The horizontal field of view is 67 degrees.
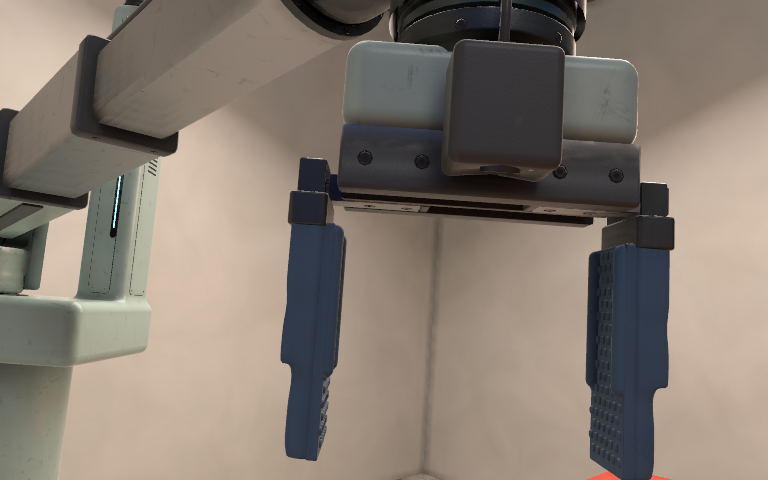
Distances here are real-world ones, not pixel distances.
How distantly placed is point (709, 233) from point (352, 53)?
258.0 cm

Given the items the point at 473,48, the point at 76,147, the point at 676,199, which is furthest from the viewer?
the point at 676,199

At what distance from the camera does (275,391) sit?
2525 mm

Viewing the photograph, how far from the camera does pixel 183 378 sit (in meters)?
2.221

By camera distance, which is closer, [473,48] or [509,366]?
[473,48]

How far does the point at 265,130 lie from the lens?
99.57 inches

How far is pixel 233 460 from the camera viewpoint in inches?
93.13

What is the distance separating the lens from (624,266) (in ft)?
0.620

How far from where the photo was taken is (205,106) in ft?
1.344

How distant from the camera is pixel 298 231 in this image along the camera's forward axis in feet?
0.613

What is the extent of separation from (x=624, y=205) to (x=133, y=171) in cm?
93.7

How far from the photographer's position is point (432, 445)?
3199 millimetres

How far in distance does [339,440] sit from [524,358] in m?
0.990

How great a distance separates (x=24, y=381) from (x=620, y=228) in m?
0.913

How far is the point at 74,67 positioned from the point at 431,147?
1.316 ft

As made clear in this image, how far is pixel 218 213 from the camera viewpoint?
2.351 m

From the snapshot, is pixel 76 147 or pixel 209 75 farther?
pixel 76 147

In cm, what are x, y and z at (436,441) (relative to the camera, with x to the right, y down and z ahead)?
(28.8, 110.6, 318.4)

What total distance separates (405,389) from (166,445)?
134.3 centimetres

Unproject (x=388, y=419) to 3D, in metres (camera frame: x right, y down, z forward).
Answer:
(0.024, 0.938, 3.031)

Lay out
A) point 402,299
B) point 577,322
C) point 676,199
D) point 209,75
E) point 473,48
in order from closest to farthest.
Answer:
point 473,48 < point 209,75 < point 676,199 < point 577,322 < point 402,299

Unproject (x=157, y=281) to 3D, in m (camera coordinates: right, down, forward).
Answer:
(-0.843, 0.154, 2.159)

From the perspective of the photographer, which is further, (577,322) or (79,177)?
(577,322)
